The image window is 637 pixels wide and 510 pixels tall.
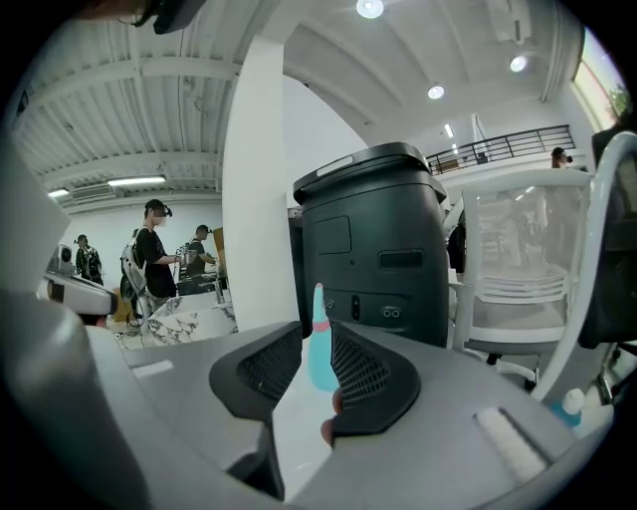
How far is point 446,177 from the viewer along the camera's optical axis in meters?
3.642

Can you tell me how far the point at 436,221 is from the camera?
367mm

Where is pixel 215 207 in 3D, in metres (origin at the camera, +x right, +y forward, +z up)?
(-2.660, 3.318, 1.095)

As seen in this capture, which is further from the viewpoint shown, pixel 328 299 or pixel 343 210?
pixel 328 299

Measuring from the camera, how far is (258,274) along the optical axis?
51.2cm

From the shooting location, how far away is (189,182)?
2.689 m

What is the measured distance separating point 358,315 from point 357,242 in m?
0.240

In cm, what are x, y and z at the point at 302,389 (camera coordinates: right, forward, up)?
(-3.4, 23.0, -27.3)

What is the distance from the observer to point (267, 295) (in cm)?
52.7

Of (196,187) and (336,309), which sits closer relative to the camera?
(336,309)

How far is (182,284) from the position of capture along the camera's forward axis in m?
1.142

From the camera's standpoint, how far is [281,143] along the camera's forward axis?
578mm

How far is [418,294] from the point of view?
0.370 meters

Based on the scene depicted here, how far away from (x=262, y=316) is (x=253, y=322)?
0.039 m

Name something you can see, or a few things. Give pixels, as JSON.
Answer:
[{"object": "people", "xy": [153, 253]}]

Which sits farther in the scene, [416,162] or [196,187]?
[196,187]

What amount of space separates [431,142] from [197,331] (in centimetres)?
674.0

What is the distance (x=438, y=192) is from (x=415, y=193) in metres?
0.114
